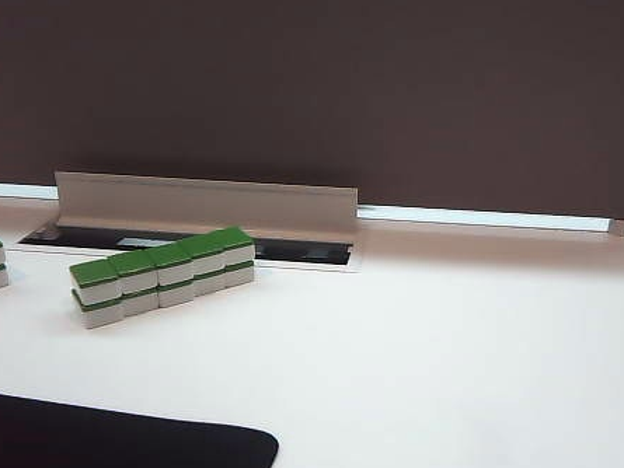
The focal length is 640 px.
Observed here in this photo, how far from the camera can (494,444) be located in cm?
42.3

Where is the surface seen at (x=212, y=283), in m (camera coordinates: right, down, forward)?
(-0.097, 0.049, 0.634)

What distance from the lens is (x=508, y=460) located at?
1.340ft

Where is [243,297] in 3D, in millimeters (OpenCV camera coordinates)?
(-67, 62, 625)

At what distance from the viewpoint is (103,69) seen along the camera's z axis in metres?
0.770

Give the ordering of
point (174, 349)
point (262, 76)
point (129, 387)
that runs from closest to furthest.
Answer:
point (129, 387), point (174, 349), point (262, 76)

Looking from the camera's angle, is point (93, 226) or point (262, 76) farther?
point (93, 226)

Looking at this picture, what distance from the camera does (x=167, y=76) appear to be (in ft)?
2.491

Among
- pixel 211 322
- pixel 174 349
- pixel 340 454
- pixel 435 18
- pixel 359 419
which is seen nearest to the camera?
pixel 340 454

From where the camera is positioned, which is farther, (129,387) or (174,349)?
(174,349)

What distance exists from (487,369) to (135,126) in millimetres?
515

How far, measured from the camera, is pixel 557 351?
1.720 ft

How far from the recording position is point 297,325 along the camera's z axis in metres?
0.575

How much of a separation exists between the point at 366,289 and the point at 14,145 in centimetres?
49.4

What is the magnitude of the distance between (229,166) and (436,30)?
29.2 centimetres

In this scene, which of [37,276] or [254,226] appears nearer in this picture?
[37,276]

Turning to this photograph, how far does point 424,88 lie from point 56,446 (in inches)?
19.76

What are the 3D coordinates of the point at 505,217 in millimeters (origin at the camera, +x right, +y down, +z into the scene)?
(248, -21, 802)

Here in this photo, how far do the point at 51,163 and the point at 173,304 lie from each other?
0.333 meters

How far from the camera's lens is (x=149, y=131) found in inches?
31.27

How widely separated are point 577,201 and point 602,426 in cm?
36.1

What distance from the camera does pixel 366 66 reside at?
0.710 m

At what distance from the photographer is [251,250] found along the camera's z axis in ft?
2.121
